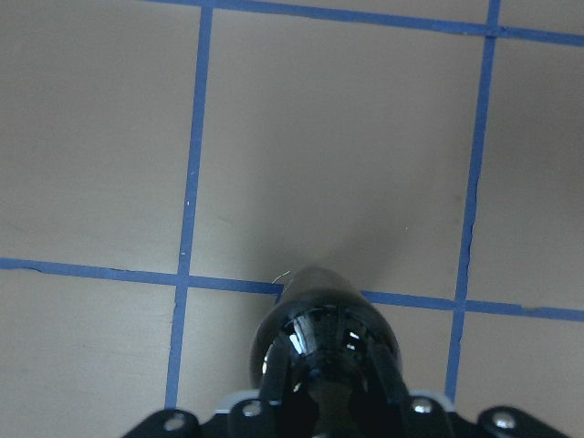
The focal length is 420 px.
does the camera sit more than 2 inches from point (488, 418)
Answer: Yes
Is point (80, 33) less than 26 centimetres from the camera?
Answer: No
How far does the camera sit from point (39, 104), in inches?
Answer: It's roughly 14.2 inches from the lens.
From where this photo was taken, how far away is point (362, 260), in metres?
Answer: The depth is 0.366 metres.
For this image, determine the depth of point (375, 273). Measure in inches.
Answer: It's 14.4 inches away.
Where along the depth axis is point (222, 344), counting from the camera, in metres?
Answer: Close to 0.366 metres.
